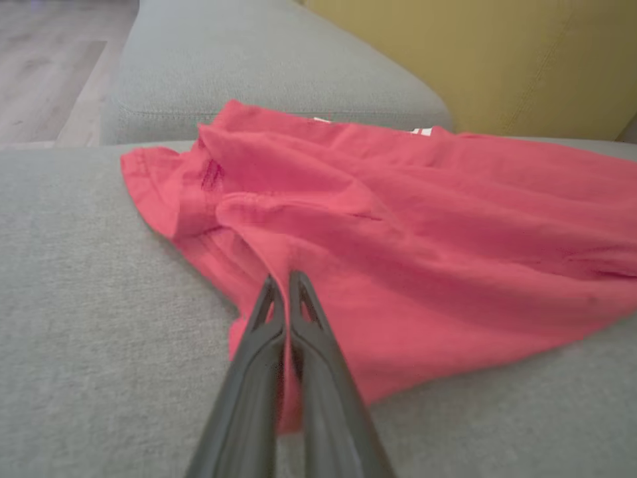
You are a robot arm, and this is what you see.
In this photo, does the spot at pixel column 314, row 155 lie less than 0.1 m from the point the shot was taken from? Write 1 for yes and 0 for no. 0
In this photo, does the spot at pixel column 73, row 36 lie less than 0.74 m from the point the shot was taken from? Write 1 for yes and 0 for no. 0
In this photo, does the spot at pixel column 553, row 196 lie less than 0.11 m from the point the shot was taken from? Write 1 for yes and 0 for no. 0
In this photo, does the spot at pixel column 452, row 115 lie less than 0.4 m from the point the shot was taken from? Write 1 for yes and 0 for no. 0
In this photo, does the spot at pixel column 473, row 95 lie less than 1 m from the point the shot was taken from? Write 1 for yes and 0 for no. 1
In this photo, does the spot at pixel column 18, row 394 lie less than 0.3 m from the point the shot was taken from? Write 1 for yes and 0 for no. 1
